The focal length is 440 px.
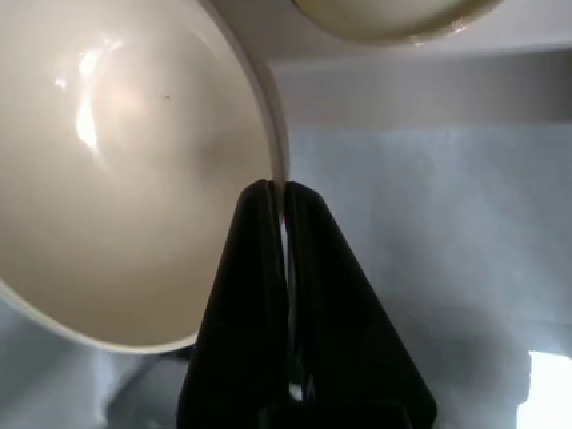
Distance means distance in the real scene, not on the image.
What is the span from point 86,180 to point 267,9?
179 millimetres

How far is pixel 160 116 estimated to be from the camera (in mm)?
198

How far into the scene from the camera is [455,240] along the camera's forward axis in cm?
65.5

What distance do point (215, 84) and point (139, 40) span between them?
3.8cm

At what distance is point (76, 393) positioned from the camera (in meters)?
0.881

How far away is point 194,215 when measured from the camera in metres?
0.205

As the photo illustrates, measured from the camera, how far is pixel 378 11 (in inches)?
10.67

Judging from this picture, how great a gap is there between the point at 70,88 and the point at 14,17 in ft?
0.121

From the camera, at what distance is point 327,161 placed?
2.335 feet

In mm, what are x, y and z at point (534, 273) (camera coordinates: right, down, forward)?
(335, 80, 624)

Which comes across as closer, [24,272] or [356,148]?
[24,272]

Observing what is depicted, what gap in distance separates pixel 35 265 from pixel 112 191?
4.9cm

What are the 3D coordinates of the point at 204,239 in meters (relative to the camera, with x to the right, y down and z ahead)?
(-0.038, 0.011, 0.202)

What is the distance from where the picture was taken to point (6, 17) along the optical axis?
0.526 ft

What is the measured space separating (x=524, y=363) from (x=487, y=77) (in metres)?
0.395

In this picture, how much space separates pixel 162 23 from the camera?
17.3 centimetres

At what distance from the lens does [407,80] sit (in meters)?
0.535

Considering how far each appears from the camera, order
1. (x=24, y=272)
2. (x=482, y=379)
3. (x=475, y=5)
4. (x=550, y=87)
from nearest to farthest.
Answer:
(x=24, y=272) → (x=475, y=5) → (x=550, y=87) → (x=482, y=379)

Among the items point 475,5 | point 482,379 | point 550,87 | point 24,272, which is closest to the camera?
point 24,272

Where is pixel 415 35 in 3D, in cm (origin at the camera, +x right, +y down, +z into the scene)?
(7.5, -10.5, 25.9)

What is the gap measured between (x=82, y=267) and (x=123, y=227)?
1.05 inches

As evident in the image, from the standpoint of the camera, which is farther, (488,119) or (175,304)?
(488,119)

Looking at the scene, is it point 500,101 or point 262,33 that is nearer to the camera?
point 262,33
